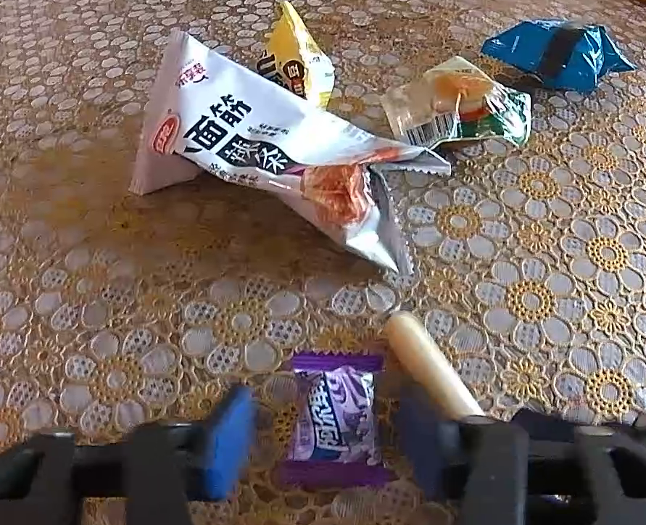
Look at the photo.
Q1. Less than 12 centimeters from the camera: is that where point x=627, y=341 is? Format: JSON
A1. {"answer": false}

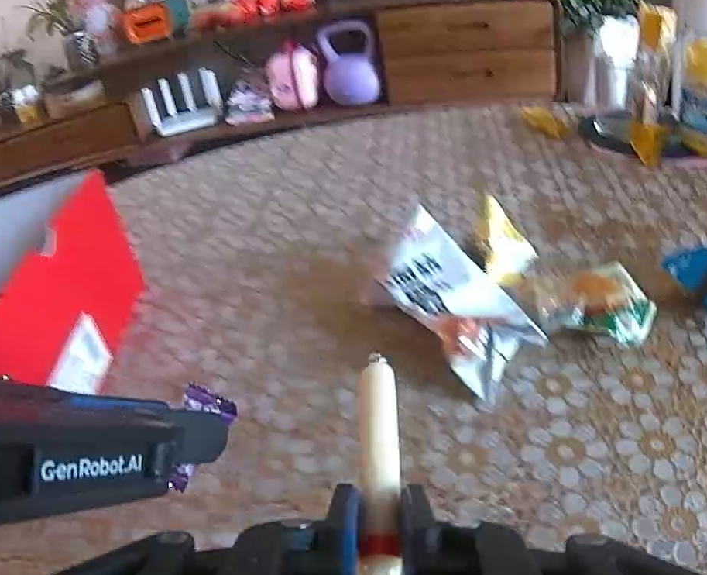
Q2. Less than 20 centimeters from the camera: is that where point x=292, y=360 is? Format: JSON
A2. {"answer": false}

